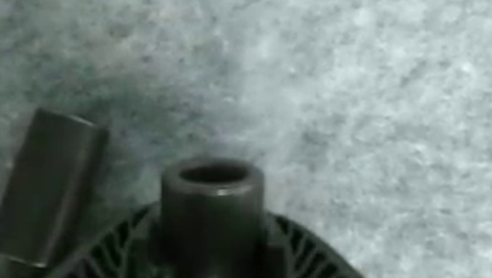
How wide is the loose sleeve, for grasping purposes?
Approximately 17 mm.
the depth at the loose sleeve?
Approximately 139 mm.
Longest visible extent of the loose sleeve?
Approximately 33 mm.
